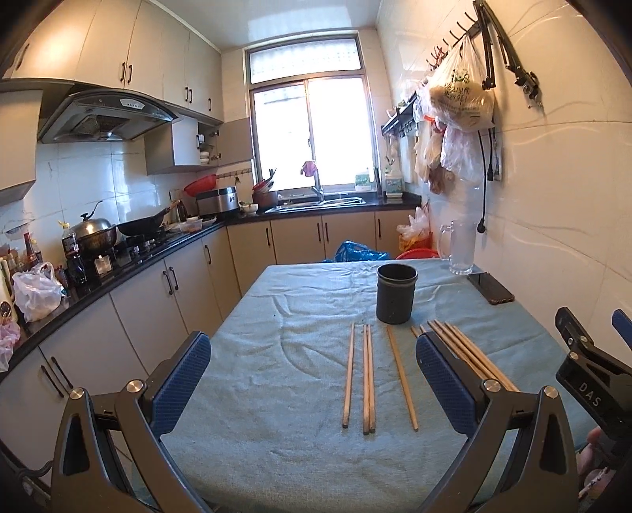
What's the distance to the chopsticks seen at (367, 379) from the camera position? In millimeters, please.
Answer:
327 mm.
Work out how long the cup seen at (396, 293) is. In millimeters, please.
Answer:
128 mm.
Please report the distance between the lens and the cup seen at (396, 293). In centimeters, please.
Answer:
43.1 cm.
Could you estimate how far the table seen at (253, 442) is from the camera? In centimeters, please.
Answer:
23.2 cm.
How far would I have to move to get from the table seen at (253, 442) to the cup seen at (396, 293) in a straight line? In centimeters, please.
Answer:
34.4 cm.
